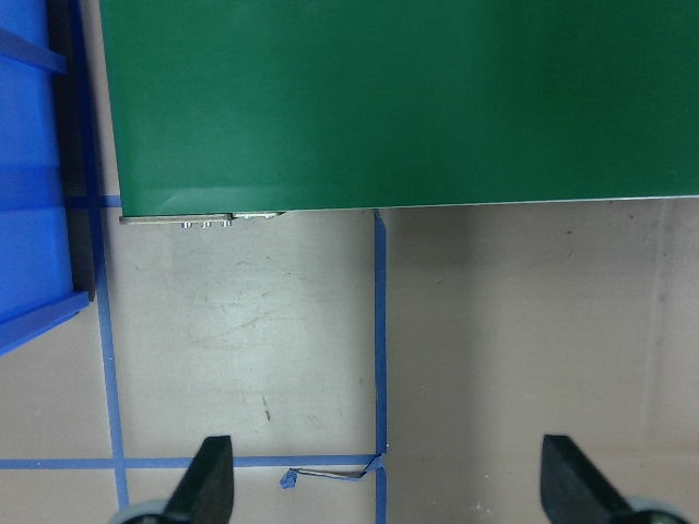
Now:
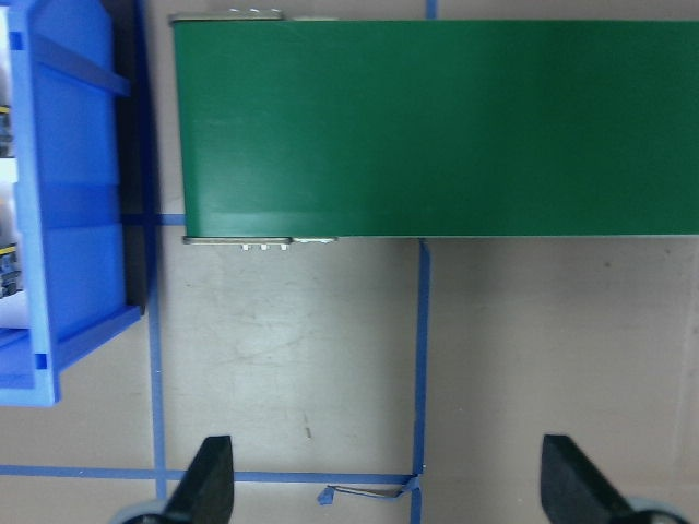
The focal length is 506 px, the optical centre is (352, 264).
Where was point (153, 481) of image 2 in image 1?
[112, 471]
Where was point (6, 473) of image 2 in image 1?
out of view
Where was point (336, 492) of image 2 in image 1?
[299, 475]
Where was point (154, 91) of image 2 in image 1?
[91, 67]
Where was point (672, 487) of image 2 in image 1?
[643, 459]
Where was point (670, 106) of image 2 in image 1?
[619, 61]
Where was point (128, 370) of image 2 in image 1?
[80, 358]
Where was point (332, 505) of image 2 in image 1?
[295, 489]
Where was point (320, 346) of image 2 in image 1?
[276, 327]
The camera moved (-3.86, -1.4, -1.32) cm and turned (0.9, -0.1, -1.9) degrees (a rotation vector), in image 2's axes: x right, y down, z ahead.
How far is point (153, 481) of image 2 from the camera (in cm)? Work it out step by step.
Match in image 1: (112, 471)
Lens distortion: small
Without the rotation = (112, 471) rotated by (-0.9, 0.1, 1.9) degrees = (105, 472)
Shift in x = 105 - 153 = -48 px
Pixels from centre = 105 - 352 = -247 px
Depth = (focal length × move right - pixels from centre × move ahead) / shift = (506 × (-3.86) - (-247) × (-1.32)) / (-48) = (-1953.16 - 326.04) / (-48) = -2279.2 / (-48) = 47.5 cm
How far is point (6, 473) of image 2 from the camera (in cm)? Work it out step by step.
Match in image 1: out of view, so can't triangulate
Depth ≈ 47.4 cm
